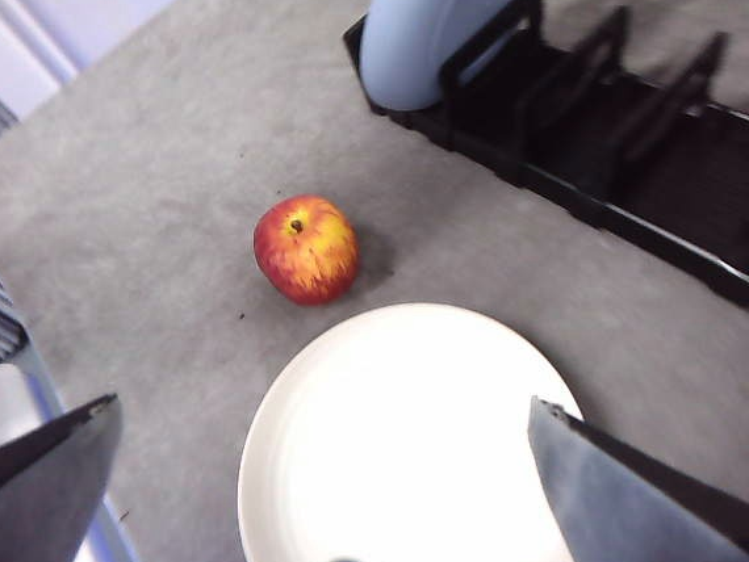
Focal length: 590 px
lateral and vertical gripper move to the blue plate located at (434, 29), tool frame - right by 2 inches / up by 4 inches
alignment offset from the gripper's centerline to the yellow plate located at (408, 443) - right by 2 inches / down by 6 inches
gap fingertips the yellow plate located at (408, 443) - 9 inches
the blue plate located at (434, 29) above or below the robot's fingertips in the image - above
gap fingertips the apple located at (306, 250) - 10 inches
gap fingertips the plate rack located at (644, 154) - 13 inches
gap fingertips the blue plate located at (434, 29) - 12 inches
